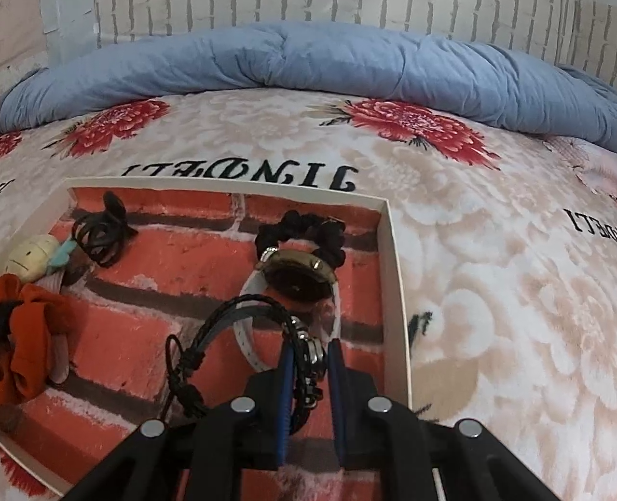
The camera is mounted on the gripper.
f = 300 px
How much is the distance from pixel column 230, row 31 to pixel column 231, row 99? Answer in cm. Just the number. -> 22
Camera-to-black scrunchie near column 304, row 234 range? Answer in cm. Just the number. -> 22
how about the blue duvet near column 308, row 65, is it farther than 90 centimeters from the camera
Yes or no? -> No.
which one is more distant pixel column 512, row 78 or the white-strapped watch near column 299, row 273 -> pixel column 512, row 78
If you measured from the camera, would the floral bedspread near column 526, row 292 or pixel column 221, row 337 be closer? -> pixel column 221, row 337
